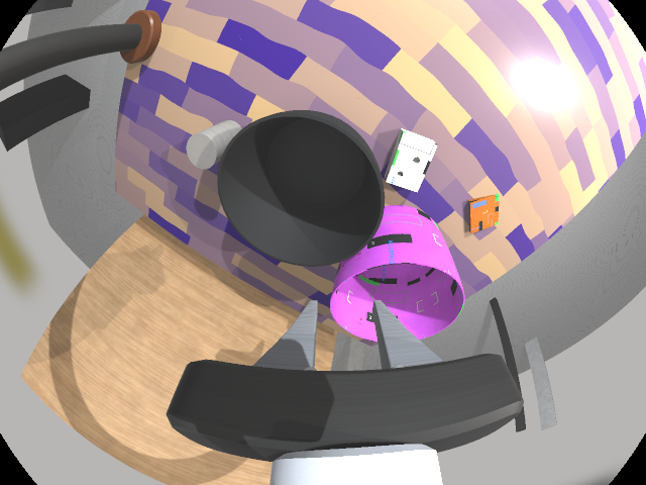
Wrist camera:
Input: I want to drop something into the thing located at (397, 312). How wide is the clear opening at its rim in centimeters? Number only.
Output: 16.2
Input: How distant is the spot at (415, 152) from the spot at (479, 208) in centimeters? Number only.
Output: 13.4
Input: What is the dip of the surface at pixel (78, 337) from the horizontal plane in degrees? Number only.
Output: 90
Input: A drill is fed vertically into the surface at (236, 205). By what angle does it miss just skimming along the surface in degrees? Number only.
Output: 4
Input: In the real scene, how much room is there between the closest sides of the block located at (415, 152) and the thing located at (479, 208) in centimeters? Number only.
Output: 8.3
